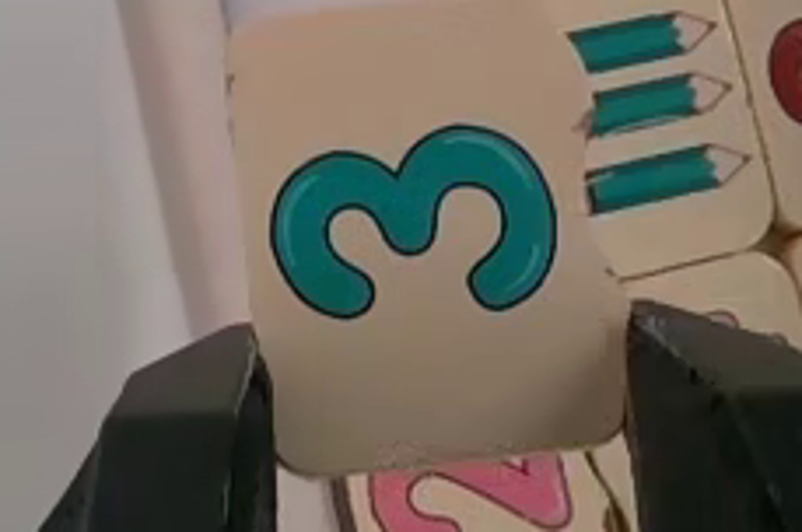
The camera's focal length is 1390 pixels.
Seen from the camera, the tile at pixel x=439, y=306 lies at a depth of 10 cm.
